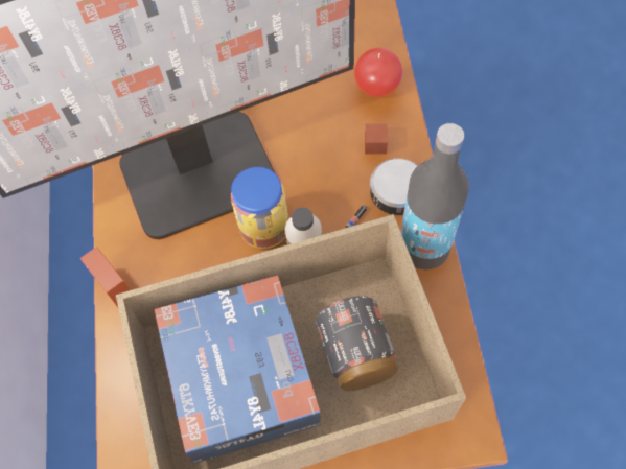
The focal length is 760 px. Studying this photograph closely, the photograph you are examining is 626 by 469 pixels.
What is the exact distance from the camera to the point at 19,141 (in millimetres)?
962

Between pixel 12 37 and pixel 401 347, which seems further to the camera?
pixel 401 347

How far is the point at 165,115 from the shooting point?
103.6cm

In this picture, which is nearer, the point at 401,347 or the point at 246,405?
the point at 246,405

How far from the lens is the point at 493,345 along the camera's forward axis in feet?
5.73

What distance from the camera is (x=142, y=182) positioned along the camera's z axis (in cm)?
118.7

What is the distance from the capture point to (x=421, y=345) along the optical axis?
3.434ft

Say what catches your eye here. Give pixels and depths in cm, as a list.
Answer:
- jar (356, 343): 97.9 cm
- bottle (436, 202): 94.1 cm
- can (391, 185): 114.0 cm
- box (105, 274): 104.1 cm

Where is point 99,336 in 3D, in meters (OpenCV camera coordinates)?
(-0.305, 0.146, 1.089)

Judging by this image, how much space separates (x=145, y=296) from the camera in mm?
998

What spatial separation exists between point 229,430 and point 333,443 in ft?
0.42

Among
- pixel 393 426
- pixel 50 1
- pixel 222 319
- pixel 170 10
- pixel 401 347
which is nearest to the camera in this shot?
pixel 50 1

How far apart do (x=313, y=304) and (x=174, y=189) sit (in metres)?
0.29

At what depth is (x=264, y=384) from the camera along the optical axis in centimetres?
95.4

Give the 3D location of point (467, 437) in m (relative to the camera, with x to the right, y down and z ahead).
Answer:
(0.205, 0.269, 1.011)

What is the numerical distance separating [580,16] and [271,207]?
1499mm

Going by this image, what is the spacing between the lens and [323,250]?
3.406 ft

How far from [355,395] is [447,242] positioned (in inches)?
9.60
